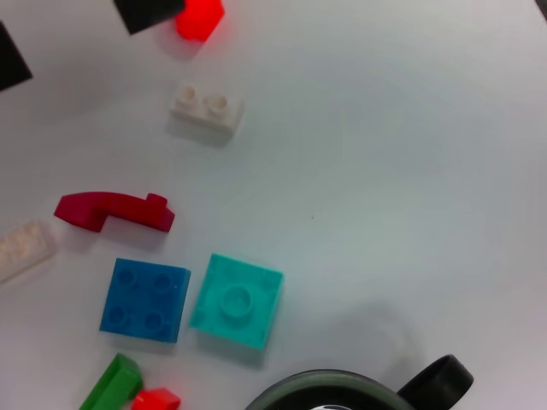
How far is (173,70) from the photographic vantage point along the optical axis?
0.819 feet

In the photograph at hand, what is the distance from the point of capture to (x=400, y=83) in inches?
9.21

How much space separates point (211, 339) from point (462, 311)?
10.2cm

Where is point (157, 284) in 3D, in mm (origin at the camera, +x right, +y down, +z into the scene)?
(-45, 31, 214)

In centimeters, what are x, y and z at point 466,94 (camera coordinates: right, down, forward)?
(8.6, -5.0, 22.9)

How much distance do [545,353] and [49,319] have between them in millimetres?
203

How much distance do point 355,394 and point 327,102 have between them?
4.98 inches

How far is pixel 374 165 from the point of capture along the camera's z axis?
226mm

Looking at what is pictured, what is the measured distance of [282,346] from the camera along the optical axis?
21.3 centimetres

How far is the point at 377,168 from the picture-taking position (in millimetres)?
226

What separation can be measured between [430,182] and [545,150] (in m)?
0.049

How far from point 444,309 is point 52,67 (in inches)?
8.39

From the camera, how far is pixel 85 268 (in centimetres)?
23.1

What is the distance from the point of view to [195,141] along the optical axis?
23.9cm

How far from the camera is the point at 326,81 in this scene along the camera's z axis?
23.9 cm

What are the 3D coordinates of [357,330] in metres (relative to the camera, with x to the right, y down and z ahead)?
(0.036, 0.049, 0.211)

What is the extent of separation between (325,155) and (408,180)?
0.037m

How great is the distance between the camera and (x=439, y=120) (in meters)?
0.227

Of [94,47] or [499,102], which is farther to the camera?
[94,47]

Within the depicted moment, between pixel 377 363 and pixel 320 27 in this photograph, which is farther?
pixel 320 27
